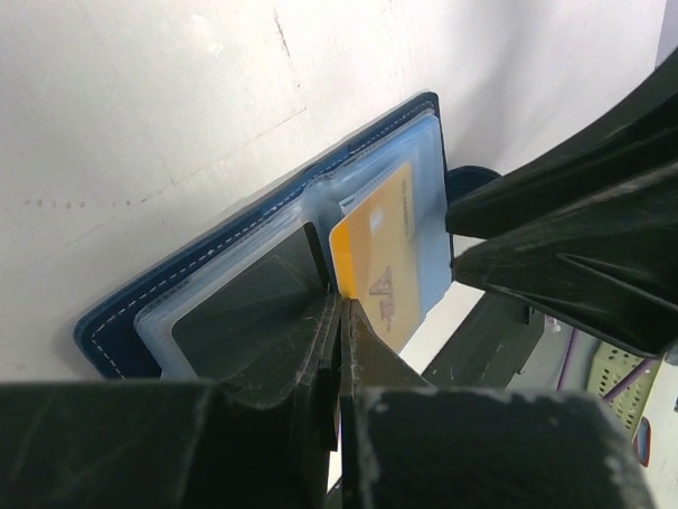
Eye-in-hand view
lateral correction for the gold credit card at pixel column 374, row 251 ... Right.
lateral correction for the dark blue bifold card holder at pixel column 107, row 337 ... Left.
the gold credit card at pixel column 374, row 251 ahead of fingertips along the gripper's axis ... 0.8 inches.
